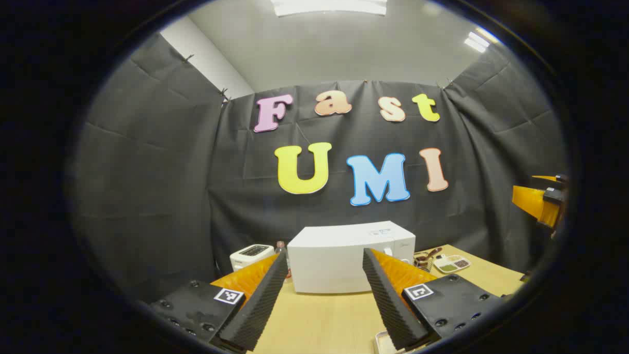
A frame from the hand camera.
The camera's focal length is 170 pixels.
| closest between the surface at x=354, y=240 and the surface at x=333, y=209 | The surface at x=354, y=240. |
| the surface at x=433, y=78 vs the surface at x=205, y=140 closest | The surface at x=205, y=140. |
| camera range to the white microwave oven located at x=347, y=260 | 466 mm. |
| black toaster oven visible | No. |
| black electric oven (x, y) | No black electric oven visible. |
